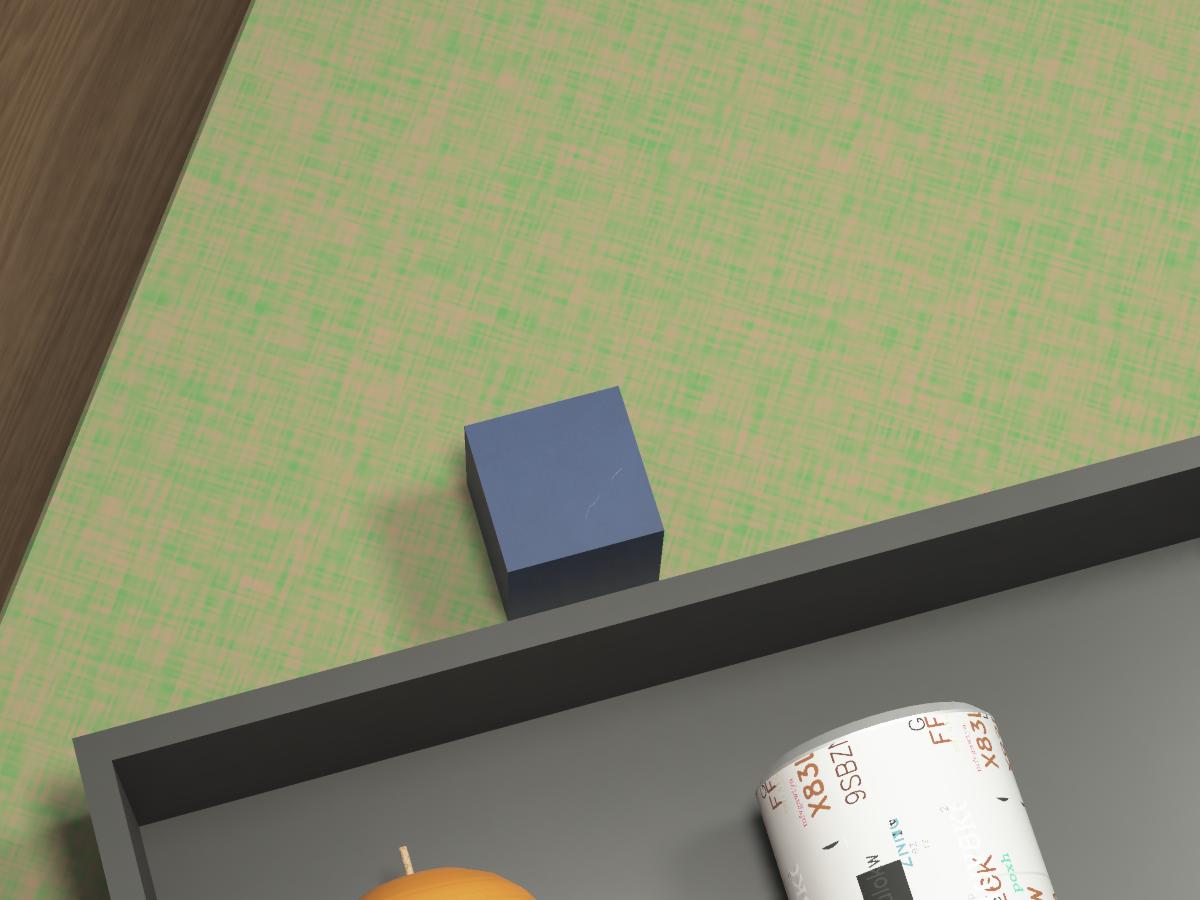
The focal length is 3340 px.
The spot at pixel column 213, row 444 lies at roughly 1.064 m from the camera.
Looking through the camera, the block at column 563, row 503 is about 1.007 m away.
The z-distance from the camera to the spot at pixel column 372, row 783 is 1.021 m.
